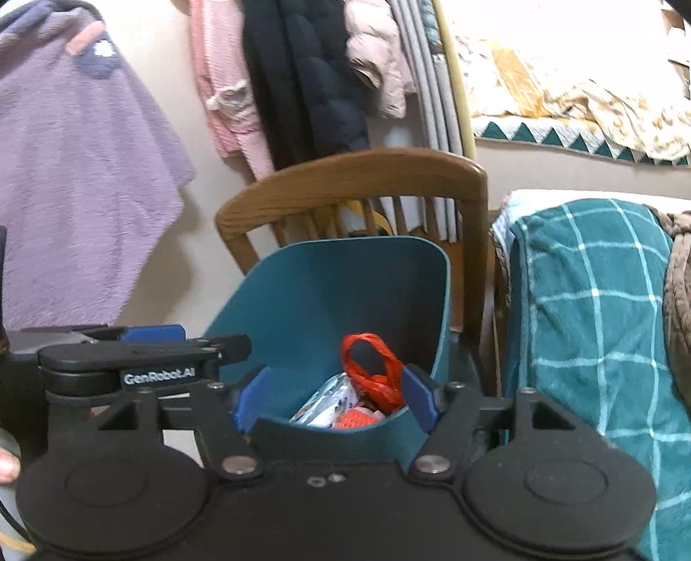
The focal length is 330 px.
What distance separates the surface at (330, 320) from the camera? ~431 millimetres.
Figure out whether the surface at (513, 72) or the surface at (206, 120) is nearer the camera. The surface at (206, 120).
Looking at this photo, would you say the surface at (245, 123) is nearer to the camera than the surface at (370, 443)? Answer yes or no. No.
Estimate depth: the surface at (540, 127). ~1085 millimetres.
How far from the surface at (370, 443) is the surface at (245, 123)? ~1034 millimetres.
